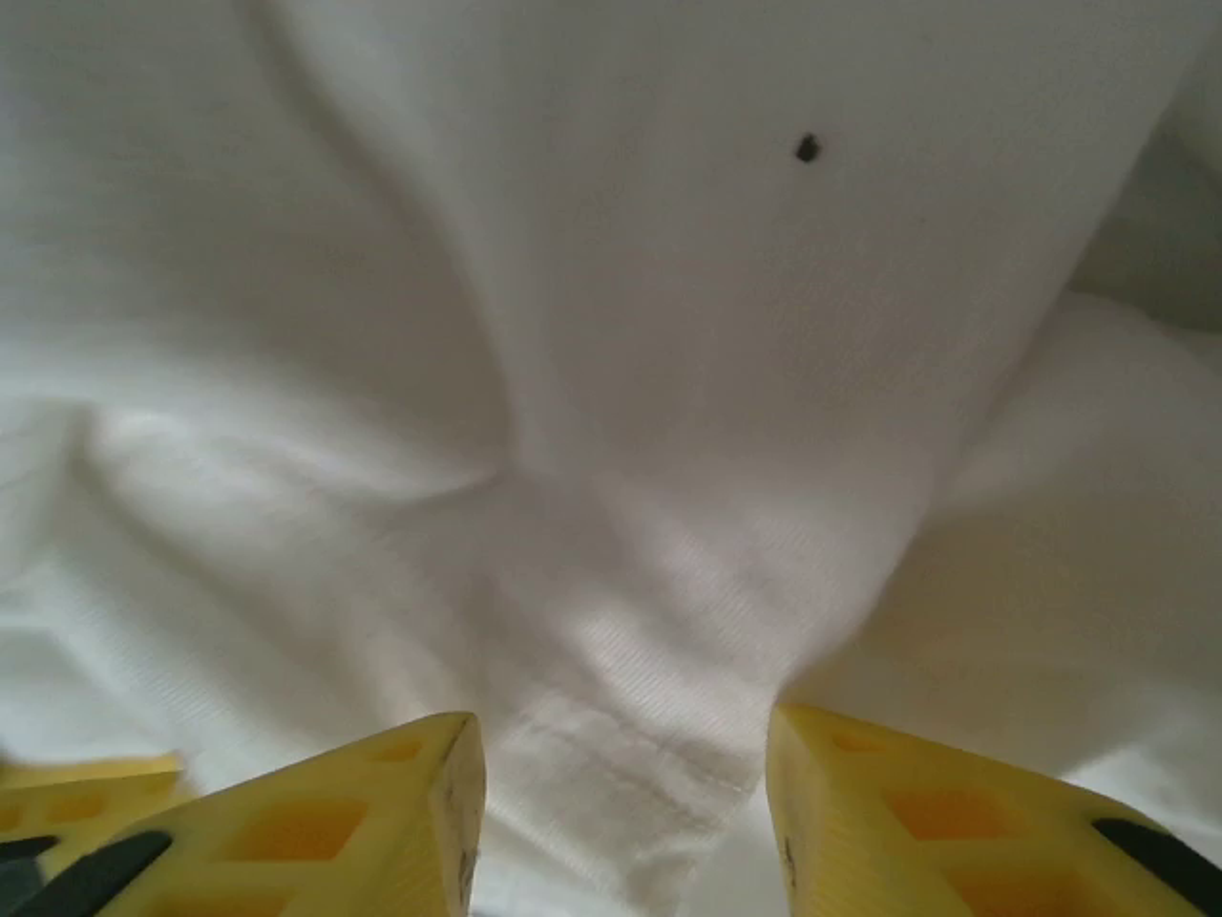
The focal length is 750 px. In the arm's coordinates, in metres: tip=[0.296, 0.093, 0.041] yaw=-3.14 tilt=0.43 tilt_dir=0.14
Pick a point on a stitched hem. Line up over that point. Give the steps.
Stitched hem: pixel (631, 767)
Where the gripper would land: (637, 721)
Gap right in the image ≈ 0.000 m
Gap up in the image ≈ -0.008 m
Image right, in the arm's axes = (cos(yaw), sin(yaw)) = (cos(-3.14), sin(-3.14)) = (-1.000, -0.002)
Image up, in the arm's axes = (-sin(yaw), cos(yaw)) = (0.002, -1.000)
Move = gap right × image right + gap up × image up = 0.000 × (-1.000, -0.002) + (-0.008) × (0.002, -1.000) = (0.000, 0.008) m
Target = tip + move = (0.296, 0.093) + (0.000, 0.008) = (0.296, 0.101) m
Length of the move = √(0.000² + 0.008²) = 0.008 m
Lined up to begin with (within 0.02 m)? 0.008 < 0.02, so yes
